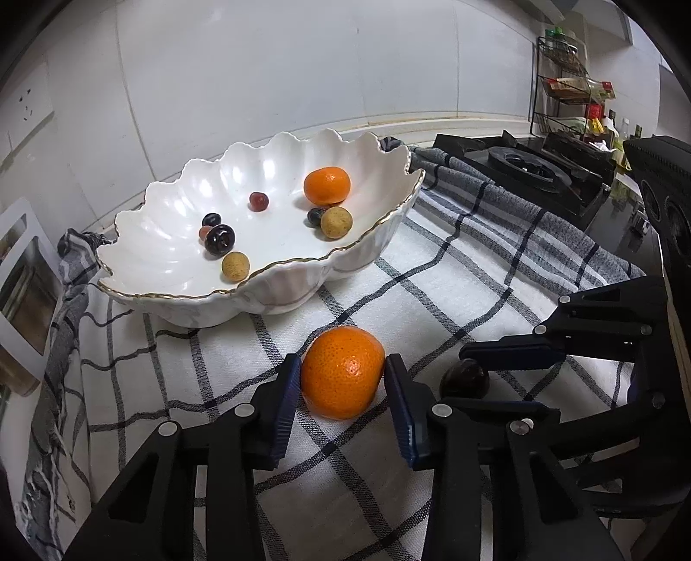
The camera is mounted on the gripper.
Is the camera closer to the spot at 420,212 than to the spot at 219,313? No.
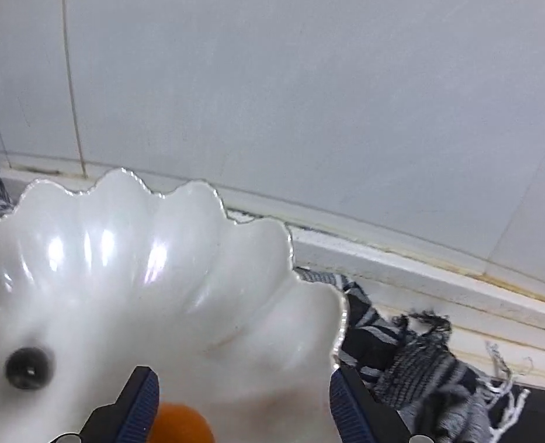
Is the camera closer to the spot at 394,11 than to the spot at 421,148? Yes.
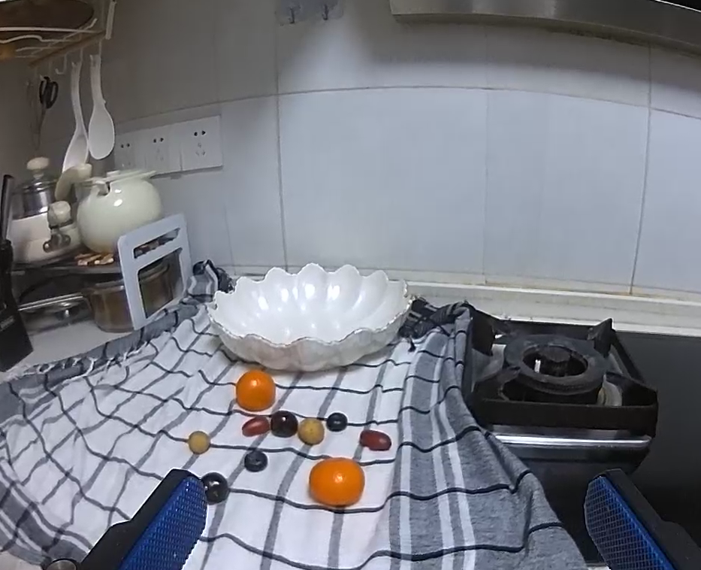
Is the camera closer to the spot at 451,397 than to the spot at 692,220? Yes.
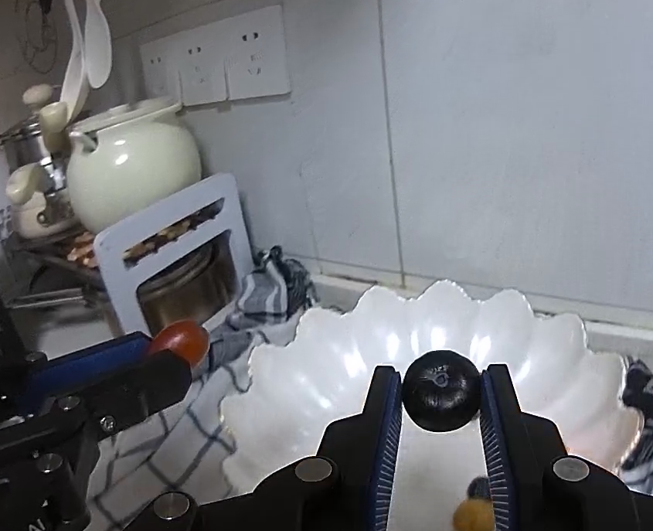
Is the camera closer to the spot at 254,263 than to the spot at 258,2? No.
